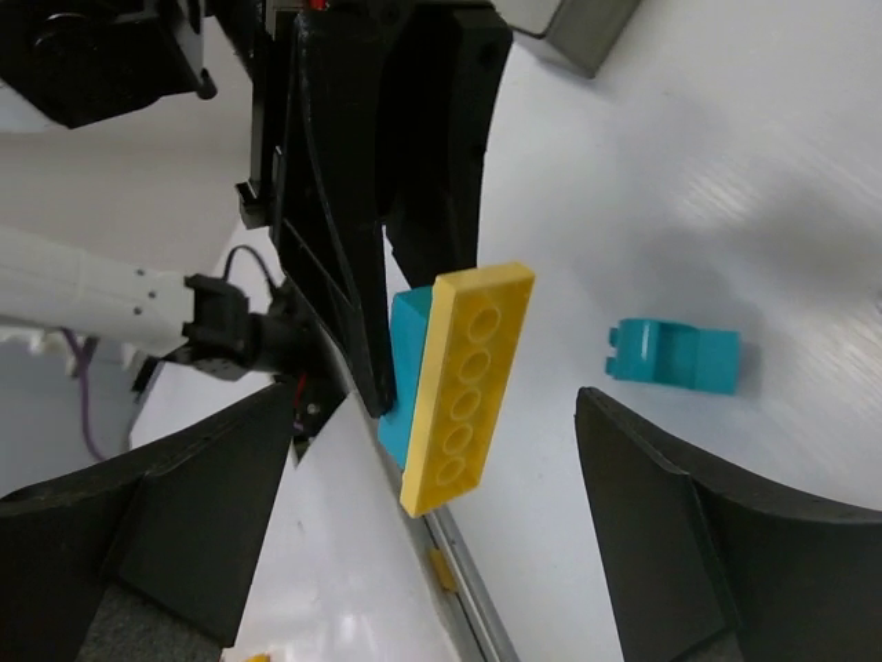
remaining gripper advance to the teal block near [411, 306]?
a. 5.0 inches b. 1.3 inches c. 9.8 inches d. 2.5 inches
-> b. 1.3 inches
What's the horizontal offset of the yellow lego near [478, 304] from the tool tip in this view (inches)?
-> right: 0.5 inches
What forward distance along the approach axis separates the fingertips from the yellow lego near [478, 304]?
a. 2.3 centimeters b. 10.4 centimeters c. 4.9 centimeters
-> a. 2.3 centimeters
